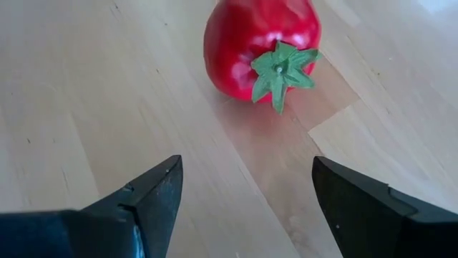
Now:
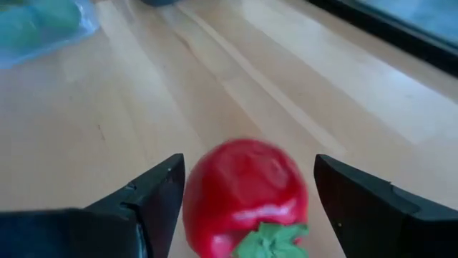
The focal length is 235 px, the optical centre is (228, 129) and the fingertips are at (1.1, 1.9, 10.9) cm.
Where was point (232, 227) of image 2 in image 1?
[253, 49]
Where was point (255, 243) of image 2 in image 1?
[269, 68]
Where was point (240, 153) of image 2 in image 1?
out of view
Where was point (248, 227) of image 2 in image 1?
[266, 48]
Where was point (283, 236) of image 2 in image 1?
[295, 62]
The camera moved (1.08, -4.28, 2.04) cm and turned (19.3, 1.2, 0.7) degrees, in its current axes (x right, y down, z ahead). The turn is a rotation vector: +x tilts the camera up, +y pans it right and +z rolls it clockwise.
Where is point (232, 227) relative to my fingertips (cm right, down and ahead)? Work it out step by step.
Match in image 1: (253, 49)
Lens distortion: small
With the camera's turn undone = (253, 49) rotated by (-19.3, -1.2, -0.7) degrees = (246, 131)
Shift in y = 131 - 227 = -96 px
Pixels from centre = 131 - 129 = 2 px
Depth = (focal length * move down - pixels from centre * move ahead) / shift = (235 * (-4.28) - 2 * 2.04) / (-96) = (-1005.8 - 4.08) / (-96) = -1009.88 / (-96) = 10.5 cm
Right of the camera = (x - centre x) * depth / focal length = (232 - 228) * 10.5 / 235 = 0.2 cm
Down from the camera = (y - centre y) * depth / focal length = (227 - 129) * 10.5 / 235 = 4.4 cm
From the fingertips = (right, down, depth) - fingertips = (0.2, 4.4, 10.5) - (1.1, 1.9, 10.9) = (-0.9, 2.5, -0.4) cm
Would the fingertips close on that exact spot? no
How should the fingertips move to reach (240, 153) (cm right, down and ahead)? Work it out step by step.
Match in image 1: out of view, so can't triangulate
Estimated depth ~ 11.9 cm
Right of the camera = (x - centre x) * depth / focal length = (240 - 228) * 11.9 / 235 = 0.6 cm
Down from the camera = (y - centre y) * depth / focal length = (153 - 129) * 11.9 / 235 = 1.2 cm
From the fingertips = (right, down, depth) - fingertips = (0.6, 1.2, 11.9) - (1.1, 1.9, 10.9) = (-0.5, -0.7, 1.0) cm
Would the fingertips close on that exact spot? maybe
